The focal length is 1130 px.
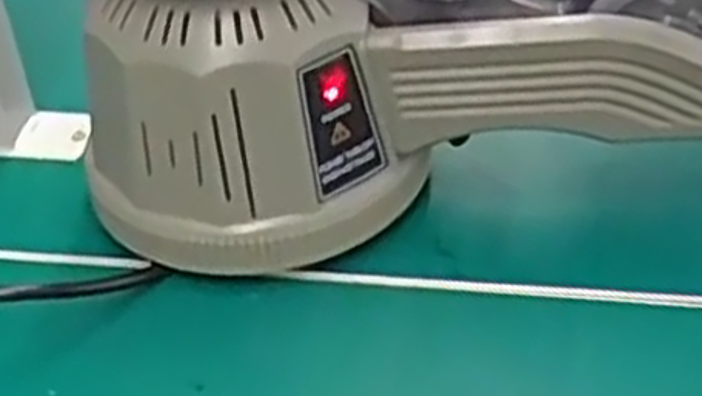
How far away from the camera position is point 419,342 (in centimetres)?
47.3

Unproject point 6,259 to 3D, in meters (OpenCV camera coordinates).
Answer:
(-0.159, 0.028, 0.520)

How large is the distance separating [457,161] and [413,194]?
1.06 inches

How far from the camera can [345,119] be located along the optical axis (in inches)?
18.69

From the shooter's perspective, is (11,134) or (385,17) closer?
(385,17)

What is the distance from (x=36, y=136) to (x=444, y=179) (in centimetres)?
22.6

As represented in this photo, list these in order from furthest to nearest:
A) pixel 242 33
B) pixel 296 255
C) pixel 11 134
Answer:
pixel 11 134 → pixel 296 255 → pixel 242 33

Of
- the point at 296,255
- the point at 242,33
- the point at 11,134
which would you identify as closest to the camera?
the point at 242,33

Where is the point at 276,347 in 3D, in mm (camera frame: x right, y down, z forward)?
(-31, 62, 467)

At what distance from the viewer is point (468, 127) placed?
48.7cm

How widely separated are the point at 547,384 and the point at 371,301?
85 millimetres

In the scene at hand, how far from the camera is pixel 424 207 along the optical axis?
1.764ft

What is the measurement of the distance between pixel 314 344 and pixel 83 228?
13.6 centimetres

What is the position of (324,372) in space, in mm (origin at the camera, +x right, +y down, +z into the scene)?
(-11, 71, 460)

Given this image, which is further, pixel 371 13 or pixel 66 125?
pixel 66 125

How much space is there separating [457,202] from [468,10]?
0.11 m

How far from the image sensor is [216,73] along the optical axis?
0.44 meters

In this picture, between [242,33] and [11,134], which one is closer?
[242,33]

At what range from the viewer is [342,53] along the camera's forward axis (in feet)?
1.51

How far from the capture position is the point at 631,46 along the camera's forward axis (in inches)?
17.61

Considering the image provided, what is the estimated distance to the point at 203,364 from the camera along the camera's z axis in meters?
0.46

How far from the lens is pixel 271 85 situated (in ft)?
1.47

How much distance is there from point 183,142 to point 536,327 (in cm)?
16.6
